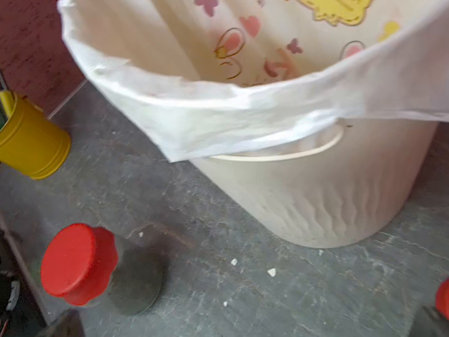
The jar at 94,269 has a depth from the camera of 32.2 cm.
